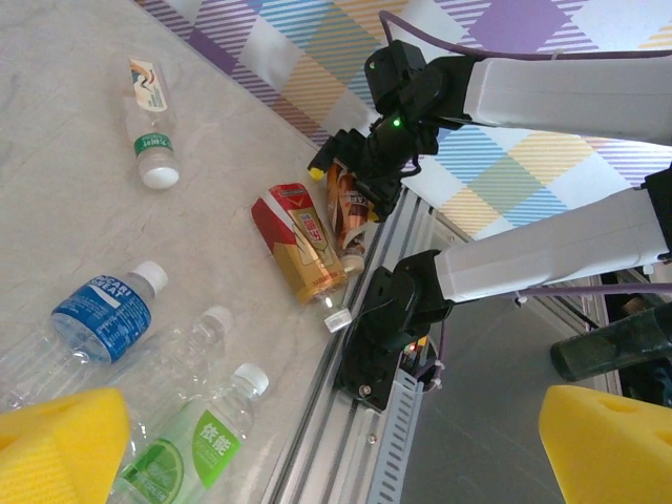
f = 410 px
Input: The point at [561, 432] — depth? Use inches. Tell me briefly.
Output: Around 3.4 inches.
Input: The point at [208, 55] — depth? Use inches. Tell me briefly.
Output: Around 28.0 inches.
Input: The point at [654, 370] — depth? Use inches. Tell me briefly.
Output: Around 41.8 inches.
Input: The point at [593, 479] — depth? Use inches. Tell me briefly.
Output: Around 3.0 inches.
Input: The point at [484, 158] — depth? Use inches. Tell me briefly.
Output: Around 26.5 inches.
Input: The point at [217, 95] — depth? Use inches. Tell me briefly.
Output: Around 23.9 inches.
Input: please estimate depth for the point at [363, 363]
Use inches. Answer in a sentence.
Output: That's 19.2 inches.
